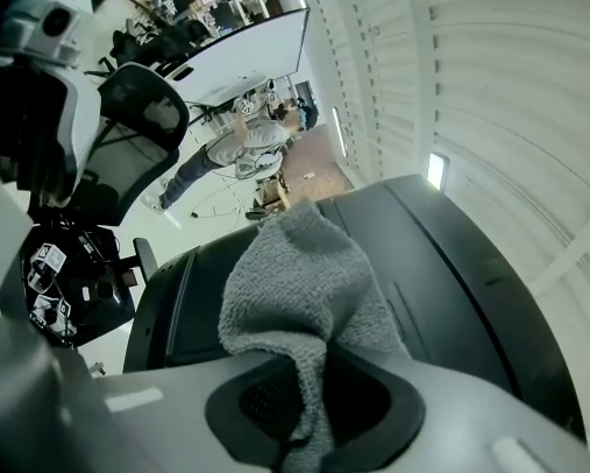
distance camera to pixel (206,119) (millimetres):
2991
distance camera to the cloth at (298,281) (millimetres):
103
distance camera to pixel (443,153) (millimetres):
1392
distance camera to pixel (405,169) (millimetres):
2234
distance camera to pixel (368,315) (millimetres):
97
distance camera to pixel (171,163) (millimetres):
633
